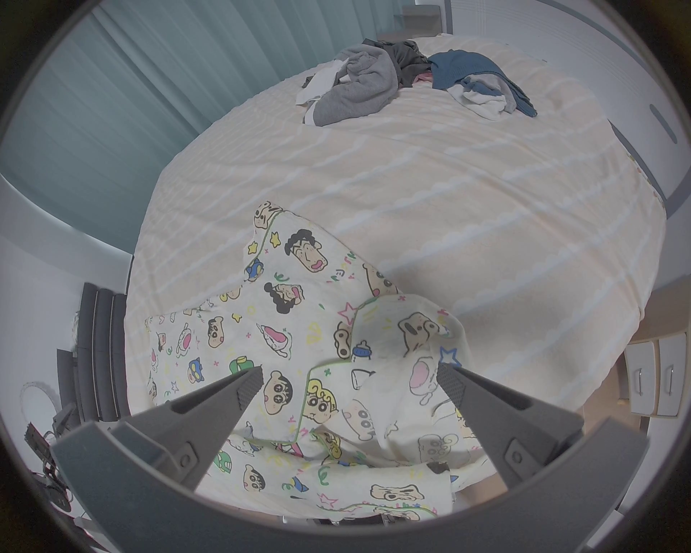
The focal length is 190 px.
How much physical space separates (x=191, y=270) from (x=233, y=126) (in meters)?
0.631

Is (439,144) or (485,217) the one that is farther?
(439,144)

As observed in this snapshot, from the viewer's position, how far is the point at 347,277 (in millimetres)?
212

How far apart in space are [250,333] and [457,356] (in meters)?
0.254

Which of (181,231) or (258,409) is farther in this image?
(181,231)

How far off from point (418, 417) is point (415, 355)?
2.60 inches

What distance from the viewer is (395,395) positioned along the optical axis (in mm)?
157

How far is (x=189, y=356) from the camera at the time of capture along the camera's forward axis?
248 mm

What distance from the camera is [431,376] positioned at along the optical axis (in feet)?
0.550

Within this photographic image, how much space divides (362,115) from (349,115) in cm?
2.8

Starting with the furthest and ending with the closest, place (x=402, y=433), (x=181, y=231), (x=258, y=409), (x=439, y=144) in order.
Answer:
(x=181, y=231)
(x=439, y=144)
(x=258, y=409)
(x=402, y=433)

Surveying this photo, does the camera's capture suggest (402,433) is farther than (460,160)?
No

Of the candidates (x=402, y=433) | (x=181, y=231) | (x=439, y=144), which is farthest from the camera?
(x=181, y=231)

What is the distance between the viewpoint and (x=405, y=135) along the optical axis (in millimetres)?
275

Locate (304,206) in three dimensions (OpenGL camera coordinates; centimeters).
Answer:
(-6.5, 11.1, -27.9)

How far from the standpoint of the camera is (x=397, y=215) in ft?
0.764

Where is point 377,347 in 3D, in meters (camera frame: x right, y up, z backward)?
(0.030, -0.067, -0.167)

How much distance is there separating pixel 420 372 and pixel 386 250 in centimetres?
14.3

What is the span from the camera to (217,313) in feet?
0.835

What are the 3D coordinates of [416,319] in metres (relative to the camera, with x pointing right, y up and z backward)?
(0.065, -0.040, -0.162)

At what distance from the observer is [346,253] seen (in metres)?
0.216

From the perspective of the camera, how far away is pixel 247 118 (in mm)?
526

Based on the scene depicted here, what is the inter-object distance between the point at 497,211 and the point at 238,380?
305mm
